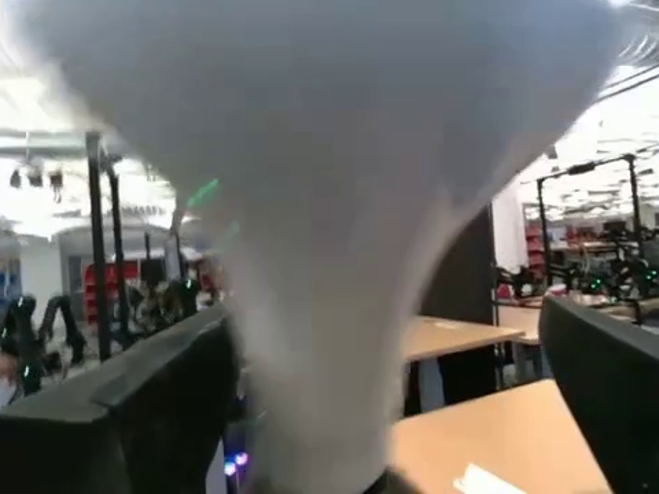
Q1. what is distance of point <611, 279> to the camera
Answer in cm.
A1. 264.7 cm

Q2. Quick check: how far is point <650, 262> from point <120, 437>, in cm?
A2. 331.0 cm

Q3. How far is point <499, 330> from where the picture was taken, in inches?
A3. 80.1 in

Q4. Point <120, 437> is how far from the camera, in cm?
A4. 5.9 cm

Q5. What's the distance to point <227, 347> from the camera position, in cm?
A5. 9.4 cm

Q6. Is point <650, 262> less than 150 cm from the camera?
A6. No

